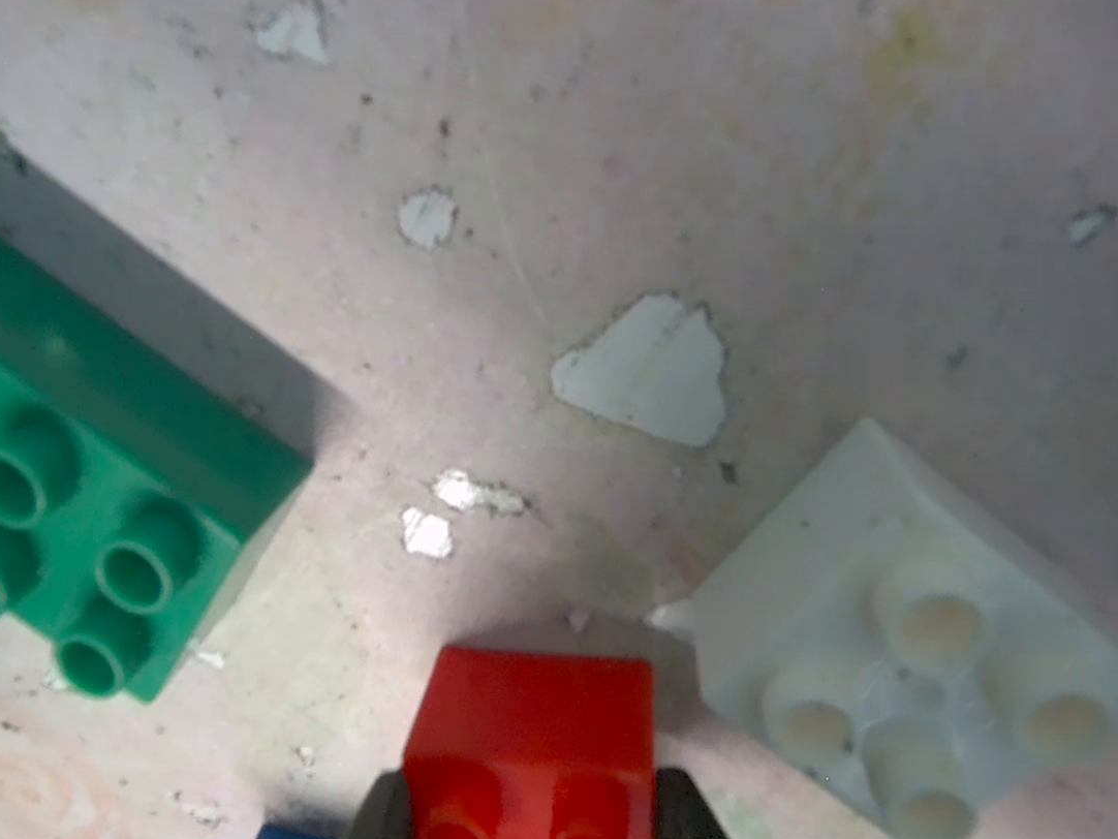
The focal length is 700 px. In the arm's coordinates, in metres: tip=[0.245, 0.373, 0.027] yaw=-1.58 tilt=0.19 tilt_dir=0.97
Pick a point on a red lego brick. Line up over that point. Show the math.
Red lego brick: pixel (530, 733)
Where the gripper would land: (514, 793)
Error right in the picture ≈ 0.002 m
Error up in the picture ≈ 0.010 m
Picture right, in the arm's axes = (cos(yaw), sin(yaw)) = (cos(-1.58), sin(-1.58)) = (-0.009, -1.000)
Picture up, in the arm's axes = (-sin(yaw), cos(yaw)) = (1.000, -0.009)
Move = error right × picture right + error up × picture up = 0.002 × (-0.009, -1.000) + 0.010 × (1.000, -0.009) = (0.010, -0.002) m
Goal = tip + move = (0.245, 0.373) + (0.010, -0.002) = (0.255, 0.371) m
Distance to move = √(0.010² + (-0.002)²) = 0.010 m
Lined up before the move (within 0.02 m)? 0.010 < 0.02, so yes
